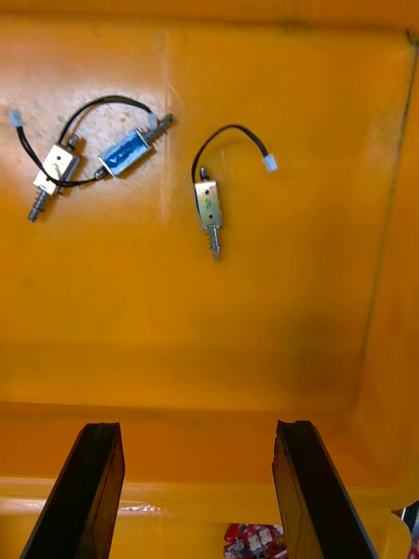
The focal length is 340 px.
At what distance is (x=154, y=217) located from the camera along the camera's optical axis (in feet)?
0.764

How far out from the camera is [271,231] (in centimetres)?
23.5

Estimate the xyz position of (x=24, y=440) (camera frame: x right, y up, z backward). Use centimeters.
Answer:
(-12.3, -11.8, -23.5)

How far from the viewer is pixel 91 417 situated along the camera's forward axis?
0.260 meters

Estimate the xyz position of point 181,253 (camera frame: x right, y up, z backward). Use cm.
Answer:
(-1.4, 1.2, -23.9)

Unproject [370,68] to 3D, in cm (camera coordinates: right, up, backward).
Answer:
(10.5, 12.5, -21.0)

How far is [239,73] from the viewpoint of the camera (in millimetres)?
211

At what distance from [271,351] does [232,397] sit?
0.159 ft

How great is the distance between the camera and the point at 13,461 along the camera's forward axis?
220 mm

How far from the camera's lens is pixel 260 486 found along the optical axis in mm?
210

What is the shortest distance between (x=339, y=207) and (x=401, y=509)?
199mm

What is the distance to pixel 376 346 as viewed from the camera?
24.3 centimetres

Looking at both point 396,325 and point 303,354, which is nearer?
point 396,325

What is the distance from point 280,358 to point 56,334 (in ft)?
0.555

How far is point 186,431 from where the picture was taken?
25.0cm

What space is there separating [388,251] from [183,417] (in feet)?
0.632

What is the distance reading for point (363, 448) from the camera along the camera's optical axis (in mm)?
240

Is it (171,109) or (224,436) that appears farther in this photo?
(224,436)

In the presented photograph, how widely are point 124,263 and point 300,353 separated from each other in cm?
14.6

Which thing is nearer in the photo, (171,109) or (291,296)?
(171,109)

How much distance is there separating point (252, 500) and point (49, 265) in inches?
8.08
